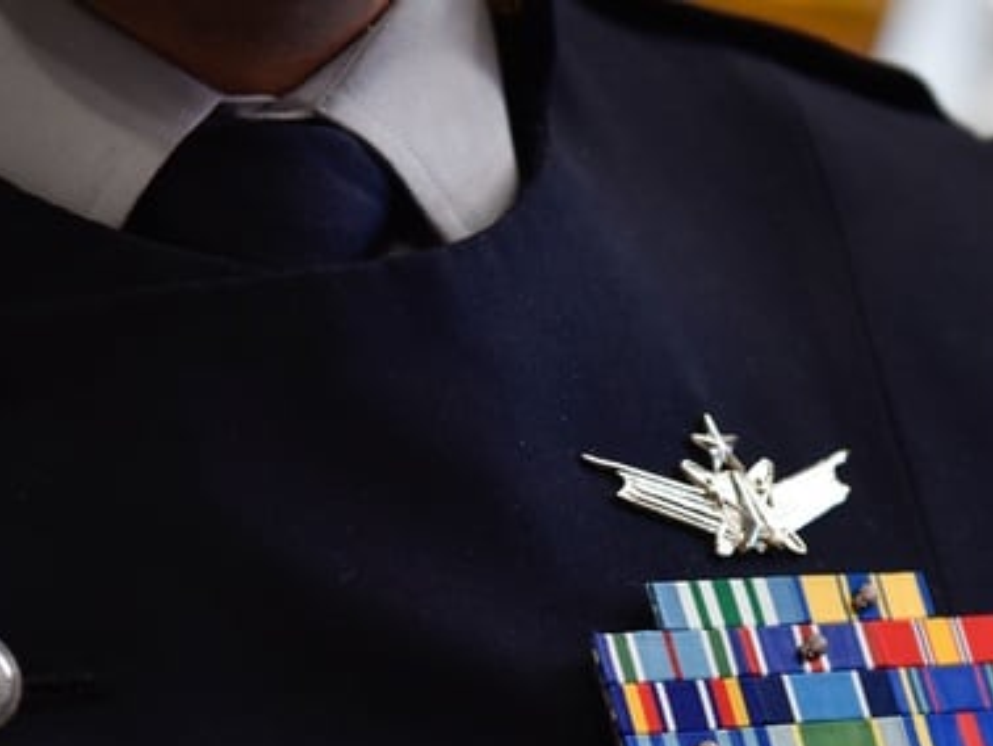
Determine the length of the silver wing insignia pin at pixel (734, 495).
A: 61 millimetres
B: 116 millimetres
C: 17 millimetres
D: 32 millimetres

A

